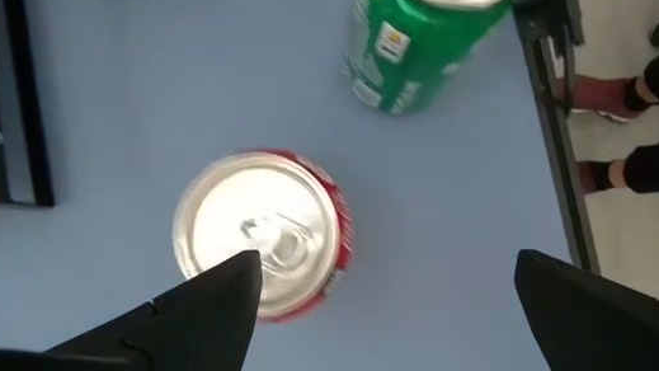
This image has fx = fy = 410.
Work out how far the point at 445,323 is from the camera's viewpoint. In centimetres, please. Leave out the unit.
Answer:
25.6
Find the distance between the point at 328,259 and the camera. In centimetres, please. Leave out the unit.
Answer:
13.8
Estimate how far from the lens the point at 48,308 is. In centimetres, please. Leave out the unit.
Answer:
24.8
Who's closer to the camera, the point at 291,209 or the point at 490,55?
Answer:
point at 291,209
